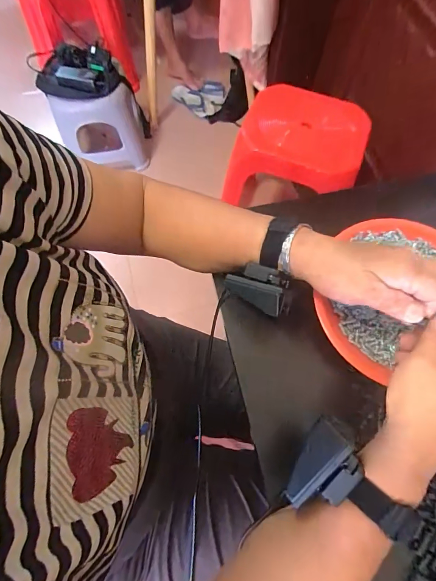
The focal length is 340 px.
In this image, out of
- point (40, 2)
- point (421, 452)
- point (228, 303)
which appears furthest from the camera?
point (40, 2)

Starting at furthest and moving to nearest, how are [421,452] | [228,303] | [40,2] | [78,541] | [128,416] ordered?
[40,2], [228,303], [128,416], [421,452], [78,541]

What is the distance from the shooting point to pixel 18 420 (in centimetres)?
20.3

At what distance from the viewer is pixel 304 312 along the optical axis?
378 mm

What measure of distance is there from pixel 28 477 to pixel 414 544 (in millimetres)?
326

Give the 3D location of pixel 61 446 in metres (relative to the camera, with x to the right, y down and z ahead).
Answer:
(-0.105, 0.104, 0.226)

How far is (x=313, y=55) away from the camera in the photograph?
1.224m

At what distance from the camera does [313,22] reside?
3.603ft

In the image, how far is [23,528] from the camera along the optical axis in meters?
0.184

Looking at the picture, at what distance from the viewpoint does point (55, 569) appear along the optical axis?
18.5 centimetres

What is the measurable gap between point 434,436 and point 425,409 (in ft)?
0.062

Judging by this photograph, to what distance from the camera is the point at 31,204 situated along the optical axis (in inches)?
9.50

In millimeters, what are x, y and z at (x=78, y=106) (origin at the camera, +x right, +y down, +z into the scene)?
(-457, -605, 1110)

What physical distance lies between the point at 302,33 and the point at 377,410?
130.6 centimetres

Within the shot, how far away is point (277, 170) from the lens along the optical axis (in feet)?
2.878

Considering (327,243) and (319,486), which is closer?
(319,486)

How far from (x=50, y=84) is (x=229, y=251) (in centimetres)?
110.0

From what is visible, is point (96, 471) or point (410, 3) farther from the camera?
point (410, 3)

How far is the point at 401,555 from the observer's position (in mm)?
303

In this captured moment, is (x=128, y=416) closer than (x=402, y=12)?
Yes

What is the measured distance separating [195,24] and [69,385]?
1697 mm

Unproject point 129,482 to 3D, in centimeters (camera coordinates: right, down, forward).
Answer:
(-6.9, 14.9, 26.3)

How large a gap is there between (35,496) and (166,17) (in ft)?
5.798
